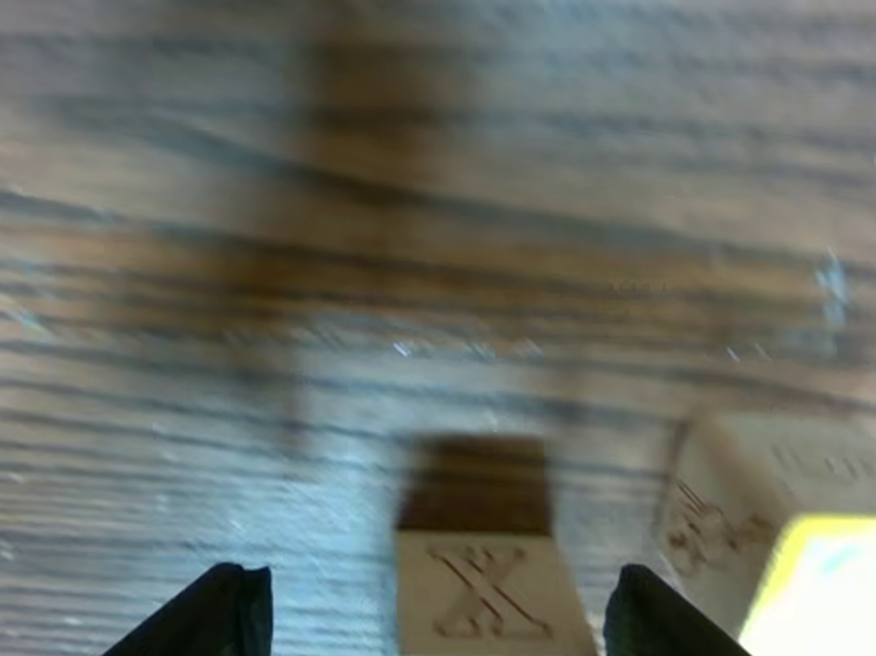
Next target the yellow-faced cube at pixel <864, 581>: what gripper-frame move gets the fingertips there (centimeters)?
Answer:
right: 6.4 / up: 0.5 / back: 0.1
